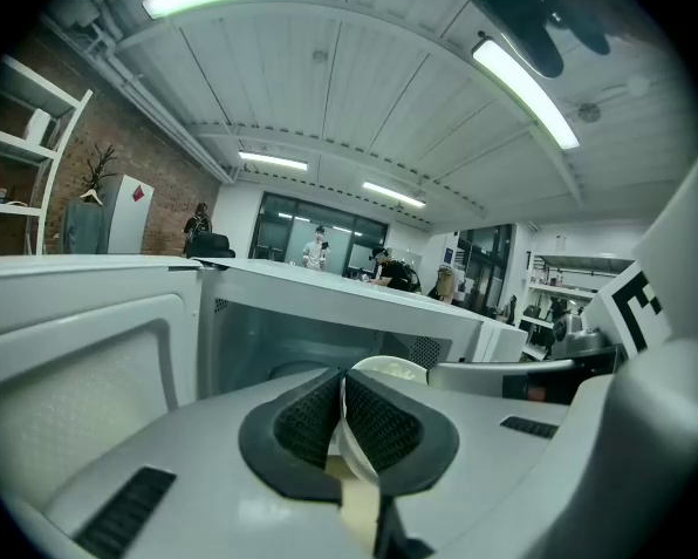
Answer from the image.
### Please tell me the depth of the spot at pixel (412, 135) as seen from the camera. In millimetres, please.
The camera sees the spot at pixel (412, 135) at a depth of 1848 millimetres.

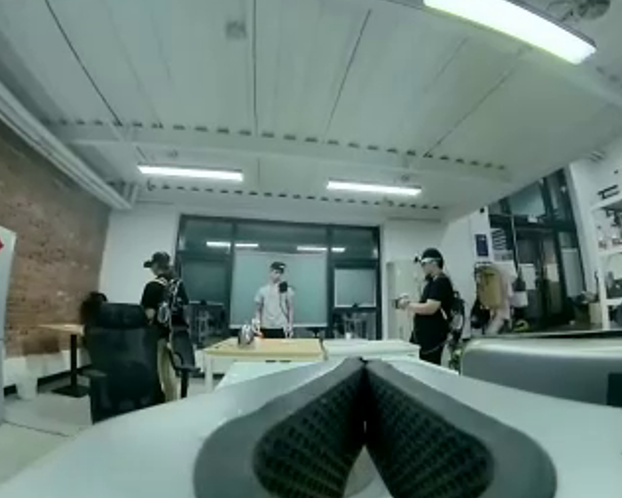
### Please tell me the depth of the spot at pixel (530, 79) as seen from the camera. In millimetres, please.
The camera sees the spot at pixel (530, 79) at a depth of 1805 millimetres.

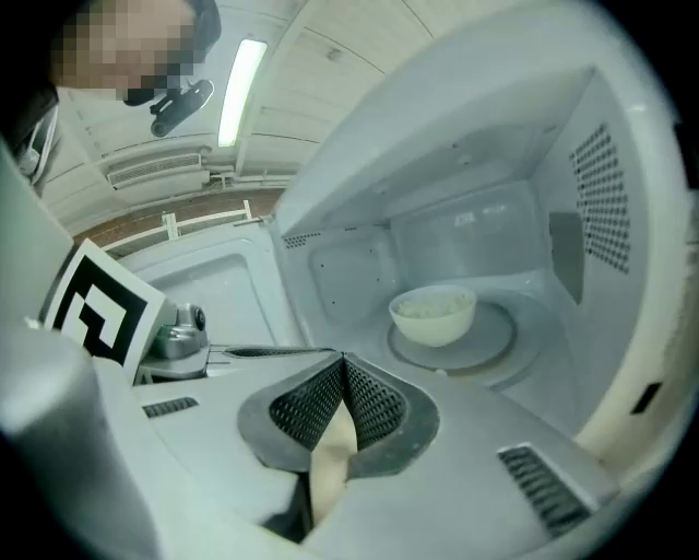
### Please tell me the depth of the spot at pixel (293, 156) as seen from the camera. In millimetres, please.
The camera sees the spot at pixel (293, 156) at a depth of 2565 millimetres.

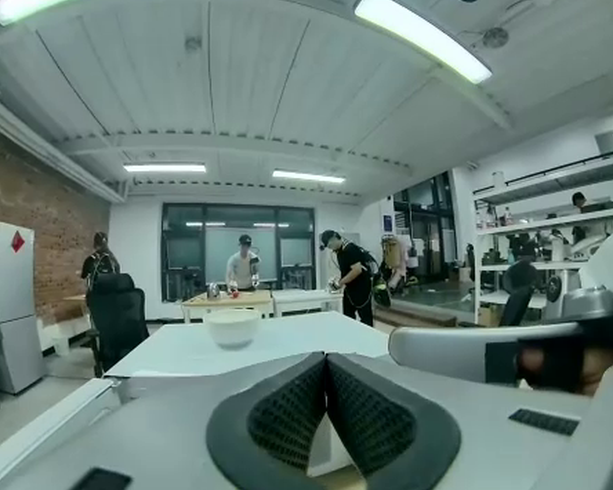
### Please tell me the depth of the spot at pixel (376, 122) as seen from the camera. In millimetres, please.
The camera sees the spot at pixel (376, 122) at a depth of 2352 millimetres.

